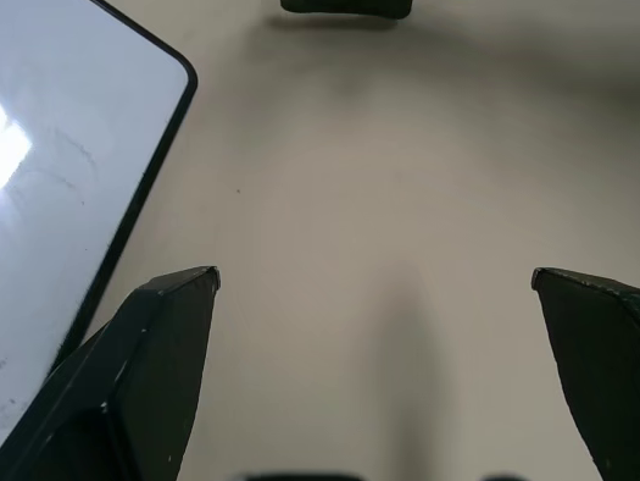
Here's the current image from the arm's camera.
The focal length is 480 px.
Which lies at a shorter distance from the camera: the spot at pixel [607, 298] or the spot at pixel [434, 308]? the spot at pixel [607, 298]
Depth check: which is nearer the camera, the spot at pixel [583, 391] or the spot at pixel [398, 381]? the spot at pixel [583, 391]
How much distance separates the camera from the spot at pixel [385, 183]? 21.8 cm
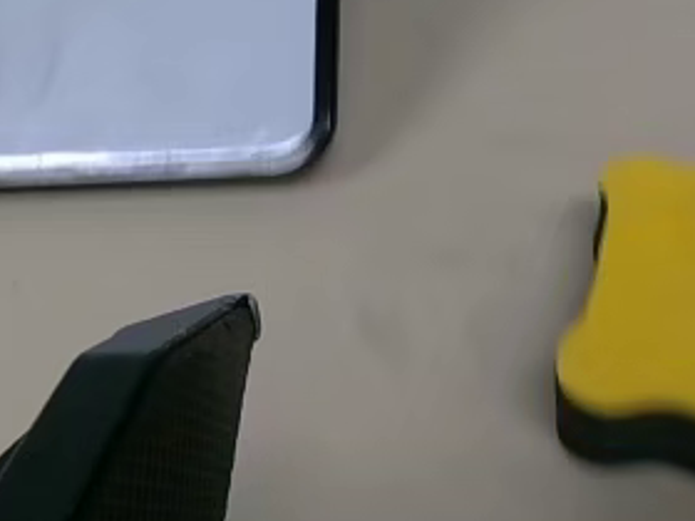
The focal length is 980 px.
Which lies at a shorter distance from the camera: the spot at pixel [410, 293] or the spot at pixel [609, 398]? the spot at pixel [609, 398]
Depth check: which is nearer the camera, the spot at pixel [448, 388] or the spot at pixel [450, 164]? the spot at pixel [448, 388]
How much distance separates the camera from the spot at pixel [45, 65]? 25.5 cm
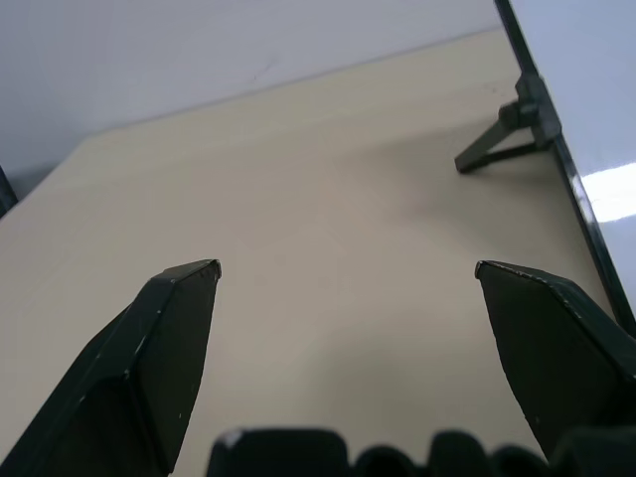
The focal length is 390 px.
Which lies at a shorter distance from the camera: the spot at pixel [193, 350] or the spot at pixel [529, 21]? the spot at pixel [193, 350]
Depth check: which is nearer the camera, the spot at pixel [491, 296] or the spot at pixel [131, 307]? the spot at pixel [131, 307]
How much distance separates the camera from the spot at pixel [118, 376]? 5.8 cm
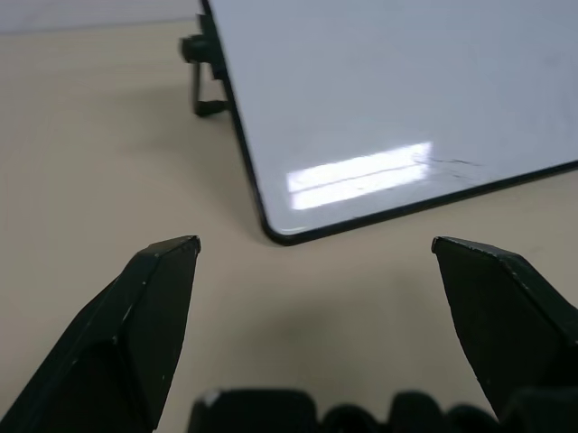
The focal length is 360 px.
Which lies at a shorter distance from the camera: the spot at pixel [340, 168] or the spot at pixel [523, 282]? the spot at pixel [523, 282]
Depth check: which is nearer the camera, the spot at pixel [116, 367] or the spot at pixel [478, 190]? the spot at pixel [116, 367]
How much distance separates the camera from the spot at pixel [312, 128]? 16.5 cm
